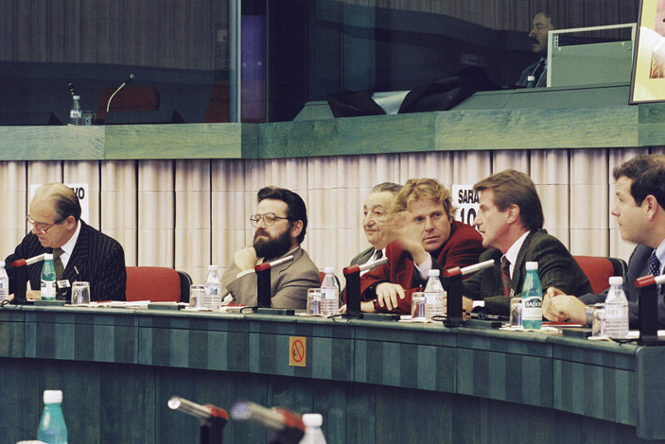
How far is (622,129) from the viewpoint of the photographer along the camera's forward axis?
35.9 feet

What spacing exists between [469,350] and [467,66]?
6.66m

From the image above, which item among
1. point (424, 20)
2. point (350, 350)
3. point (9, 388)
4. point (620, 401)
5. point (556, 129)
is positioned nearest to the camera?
point (620, 401)

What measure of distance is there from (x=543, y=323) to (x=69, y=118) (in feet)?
26.1

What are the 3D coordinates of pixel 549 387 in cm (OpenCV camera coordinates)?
(64, 49, 653)

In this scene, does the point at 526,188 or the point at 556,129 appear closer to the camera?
the point at 526,188

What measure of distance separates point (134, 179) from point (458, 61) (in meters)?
2.16

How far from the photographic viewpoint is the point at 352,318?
319 inches

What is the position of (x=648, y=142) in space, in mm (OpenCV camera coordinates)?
(1531, -387, 10751)

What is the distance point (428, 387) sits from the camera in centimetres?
736

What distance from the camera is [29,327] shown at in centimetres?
942

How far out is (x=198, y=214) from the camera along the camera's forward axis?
13.9 meters

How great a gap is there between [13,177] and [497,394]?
7.73 m

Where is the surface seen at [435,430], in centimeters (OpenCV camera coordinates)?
(35, 70, 743)

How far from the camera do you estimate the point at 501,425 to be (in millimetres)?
6992

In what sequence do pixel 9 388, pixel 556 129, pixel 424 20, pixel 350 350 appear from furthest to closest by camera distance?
pixel 424 20 → pixel 556 129 → pixel 9 388 → pixel 350 350

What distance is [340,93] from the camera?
1357cm

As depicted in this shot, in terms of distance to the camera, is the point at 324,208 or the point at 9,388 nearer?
the point at 9,388

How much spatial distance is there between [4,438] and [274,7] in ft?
17.2

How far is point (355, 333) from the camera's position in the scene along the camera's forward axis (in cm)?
793

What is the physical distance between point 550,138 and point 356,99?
213 cm

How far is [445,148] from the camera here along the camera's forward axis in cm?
1208
